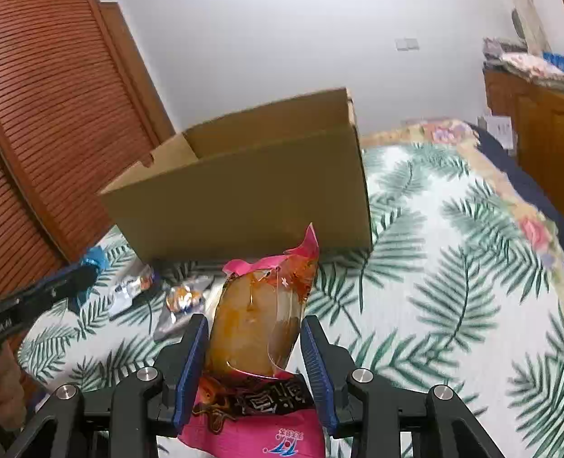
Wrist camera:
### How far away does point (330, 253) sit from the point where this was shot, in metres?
Around 0.278m.

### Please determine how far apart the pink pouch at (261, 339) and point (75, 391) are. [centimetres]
Roughly 6.7cm.

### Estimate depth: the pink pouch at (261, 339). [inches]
Roughly 3.7in from the viewpoint.

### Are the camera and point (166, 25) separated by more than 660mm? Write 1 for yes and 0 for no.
1

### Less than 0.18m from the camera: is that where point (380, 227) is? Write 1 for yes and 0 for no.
0

